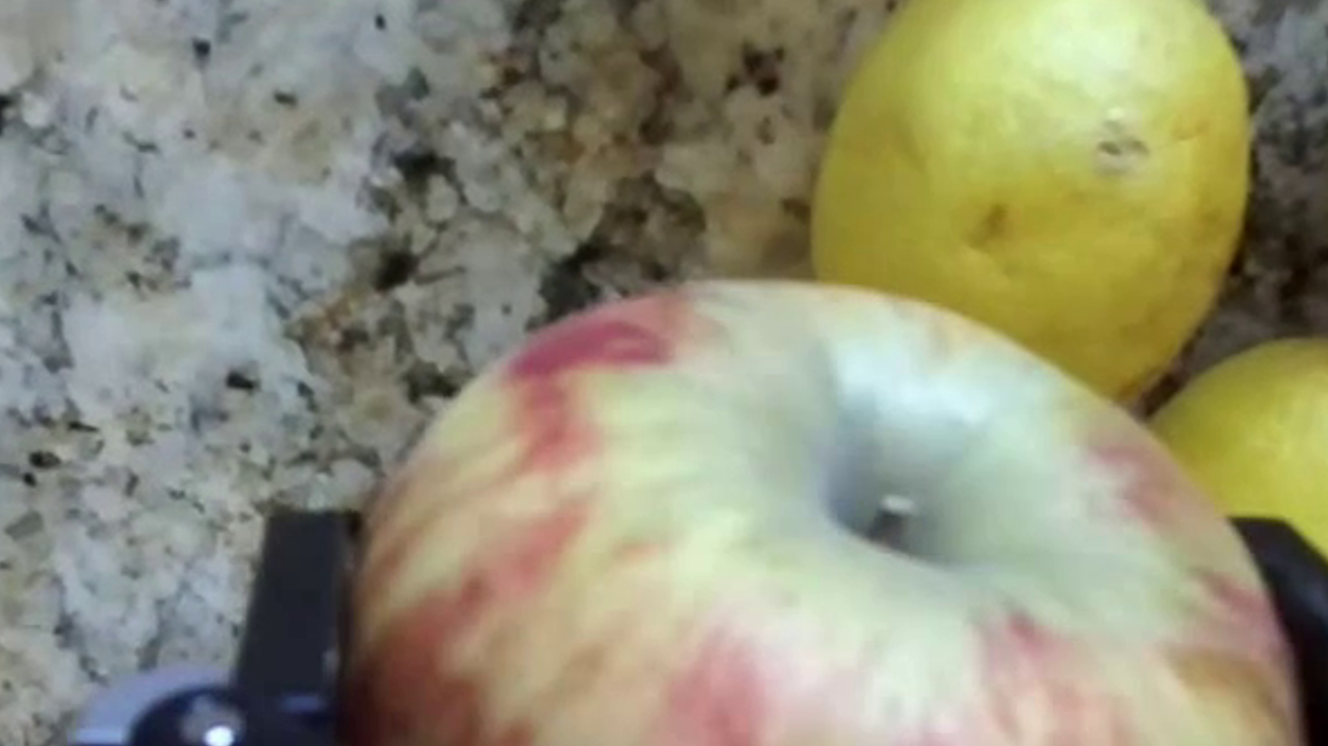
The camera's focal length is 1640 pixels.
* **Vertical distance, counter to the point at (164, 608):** 0 millimetres
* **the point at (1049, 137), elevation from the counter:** 56 millimetres
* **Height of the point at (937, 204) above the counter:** 53 millimetres
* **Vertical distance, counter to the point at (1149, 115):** 55 millimetres
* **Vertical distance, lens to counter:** 260 millimetres
